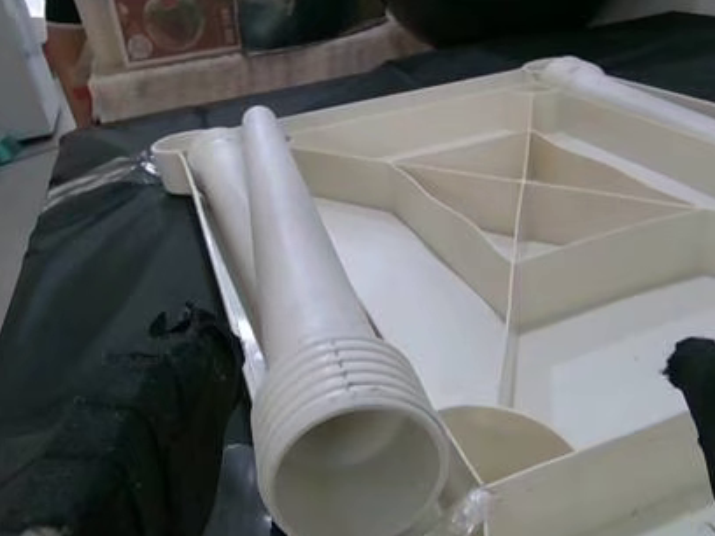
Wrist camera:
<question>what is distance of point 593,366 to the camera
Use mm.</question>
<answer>Somewhere near 275 mm.</answer>
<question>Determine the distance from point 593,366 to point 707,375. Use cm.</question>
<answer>Roughly 19.0 cm in a straight line.</answer>
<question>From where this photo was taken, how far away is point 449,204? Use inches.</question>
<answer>Roughly 16.4 in from the viewpoint.</answer>
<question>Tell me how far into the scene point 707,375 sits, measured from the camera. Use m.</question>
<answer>Looks like 0.092 m.</answer>
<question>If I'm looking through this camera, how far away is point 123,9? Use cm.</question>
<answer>It's about 106.4 cm away.</answer>
